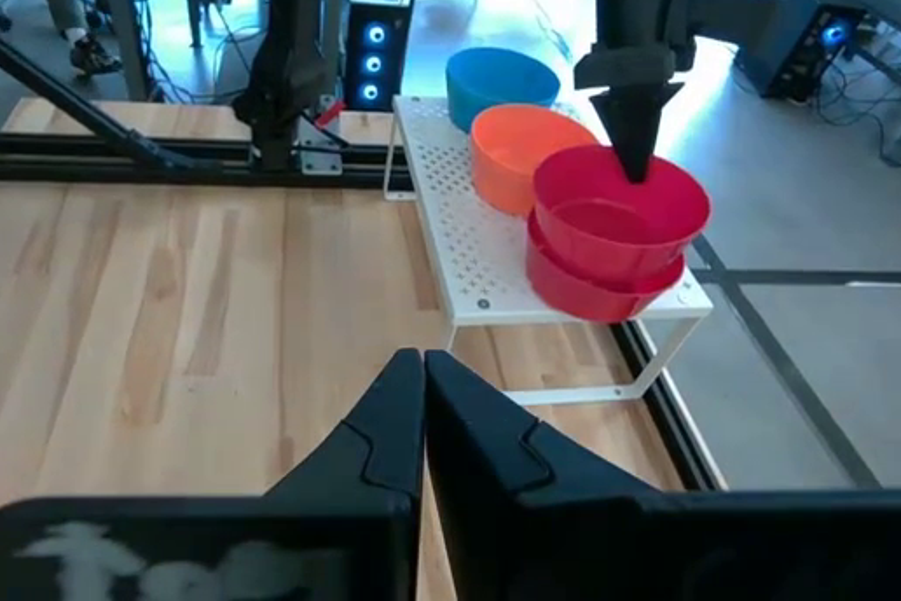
| estimated width of the red bowl at (619, 224) | 11.6 centimetres |
| foreground pick, the top blue bowl at (495, 77) vs the red bowl at (619, 224) | the red bowl |
| the top blue bowl at (495, 77)–the orange bowl at (521, 131) distance | 12.0 centimetres |
